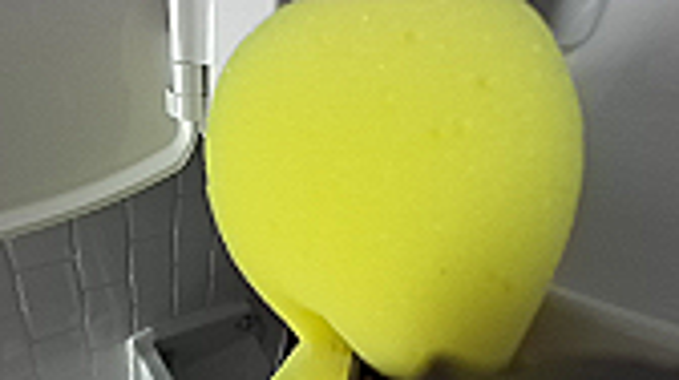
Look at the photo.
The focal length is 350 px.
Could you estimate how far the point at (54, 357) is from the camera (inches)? Its depth is about 25.9 in.
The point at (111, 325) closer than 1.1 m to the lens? Yes
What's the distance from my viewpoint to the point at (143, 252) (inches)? Estimated at 26.8 in.
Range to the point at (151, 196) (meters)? 0.636 m or so.
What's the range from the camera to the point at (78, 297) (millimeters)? It's 635 mm away.
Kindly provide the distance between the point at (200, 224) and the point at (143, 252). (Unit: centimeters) Around 11.7 cm, point to point.
